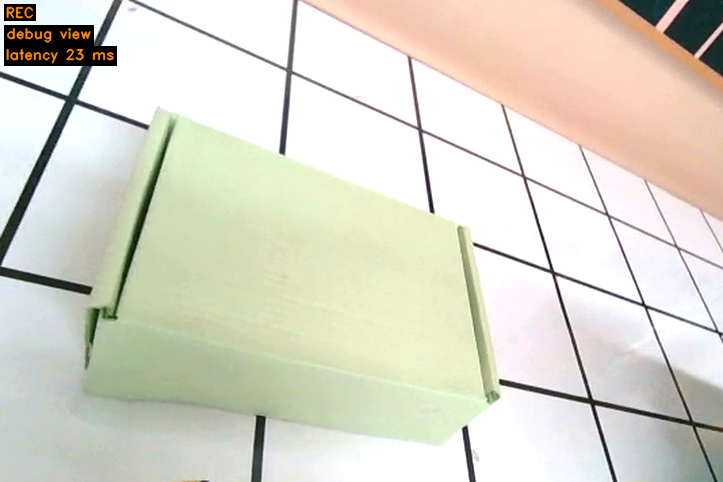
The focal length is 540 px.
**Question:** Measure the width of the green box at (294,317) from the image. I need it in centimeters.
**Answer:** Roughly 15.2 cm.

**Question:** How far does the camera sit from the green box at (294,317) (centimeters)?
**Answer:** Roughly 19.2 cm.

